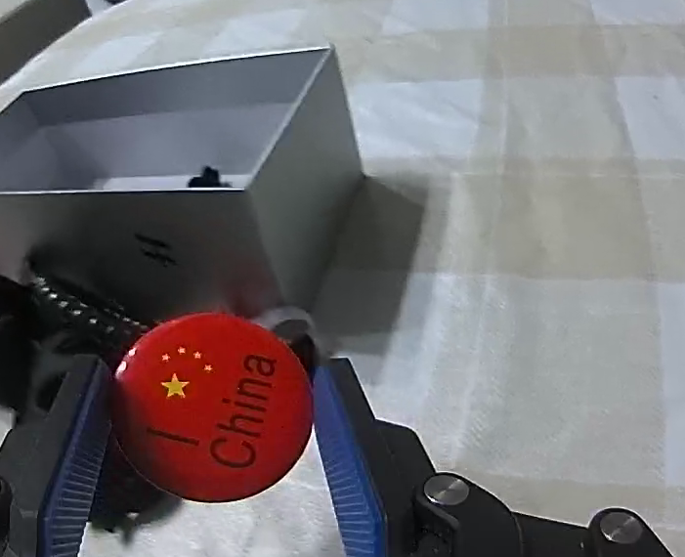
### Which sits closer to the camera, the surface at 632,44 or the surface at 16,217, in this frame?
The surface at 16,217.

### What's the z-distance of the surface at 89,138 from the camera in centimeters? Round it.
30 cm.

### Report the depth value at the surface at 637,321. Use centimeters. Round it.
18 cm.

### Tell me how far it is between the surface at 89,138 and the surface at 16,217. Use centimeters. Round it.
11 cm.

